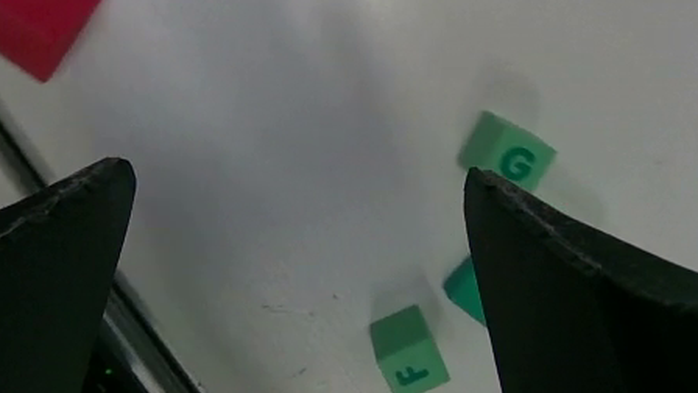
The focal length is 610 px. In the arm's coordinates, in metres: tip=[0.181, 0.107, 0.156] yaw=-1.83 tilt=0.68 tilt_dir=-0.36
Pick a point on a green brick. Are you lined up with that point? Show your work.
Green brick: pixel (407, 353)
Spot straight below the gripper: (284, 78)
Offset right in the picture ≈ 0.060 m
Offset up in the picture ≈ -0.132 m
Picture right, in the arm's axes = (cos(yaw), sin(yaw)) = (cos(-1.83), sin(-1.83)) = (-0.256, -0.967)
Picture up, in the arm's axes = (-sin(yaw), cos(yaw)) = (0.967, -0.256)
Move = offset right · picture right + offset up · picture up = 0.060 · (-0.256, -0.967) + (-0.132) · (0.967, -0.256) = (-0.143, -0.024) m
New position = tip + move = (0.181, 0.107) + (-0.143, -0.024) = (0.038, 0.083) m
Length of the move = √((-0.143)² + (-0.024)²) = 0.145 m
Lined up (within 0.02 m)? 0.145 ≥ 0.02, so no
